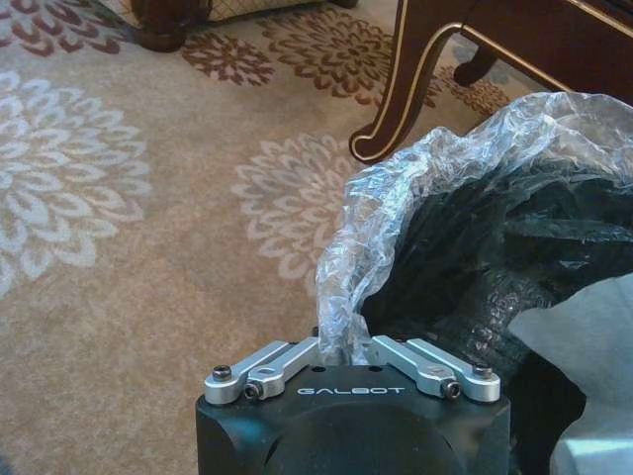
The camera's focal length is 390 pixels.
which is nearer, the curved table leg at (415, 80) or the point at (98, 388)
=> Closer: the point at (98, 388)
How much distance separates the camera from the point at (495, 70)? I need it in centimetres.
=> Close to 150 centimeters.
Find the real distance, not the image one, between the point at (46, 149) and the curved table leg at (415, 80). I need it in centimetres.
=> 62 centimeters
Depth check: is the point at (280, 106) in front of the point at (46, 149) from the camera's point of view?
=> no
The point at (145, 427) and the point at (9, 141): which is further from the camera?
=> I'd go with the point at (9, 141).
how far away is the point at (151, 374) from the camera in this shot
I need it in centimetres.
=> It's roughly 45 centimeters from the lens.
Give an estimate of the distance between the point at (280, 106) and the point at (495, 70). I need it in centimetres.
=> About 105 centimeters, straight-line.
